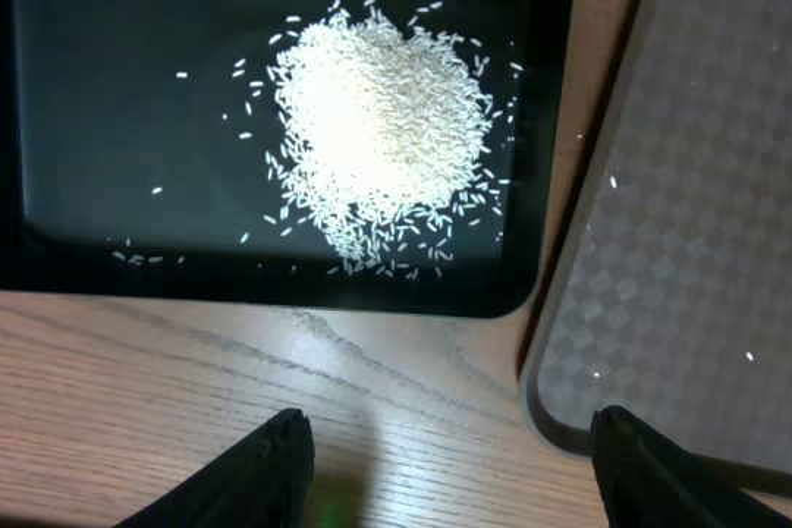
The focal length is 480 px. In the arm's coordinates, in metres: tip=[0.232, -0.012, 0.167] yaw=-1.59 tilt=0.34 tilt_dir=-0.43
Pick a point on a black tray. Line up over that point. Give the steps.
Black tray: pixel (103, 131)
Spot straight below the gripper: (402, 279)
Gap right in the image ≈ -0.150 m
Gap up in the image ≈ 0.078 m
Image right, in the arm's axes = (cos(yaw), sin(yaw)) = (cos(-1.59), sin(-1.59)) = (-0.019, -1.000)
Image up, in the arm's axes = (-sin(yaw), cos(yaw)) = (1.000, -0.019)
Move = gap right · image right + gap up · image up = -0.150 · (-0.019, -1.000) + 0.078 · (1.000, -0.019) = (0.081, 0.149) m
Goal = tip + move = (0.232, -0.012) + (0.081, 0.149) = (0.313, 0.137) m
Distance to move = √(0.081² + 0.149²) = 0.170 m
Already lined up (within 0.02 m)? 0.170 ≥ 0.02, so no
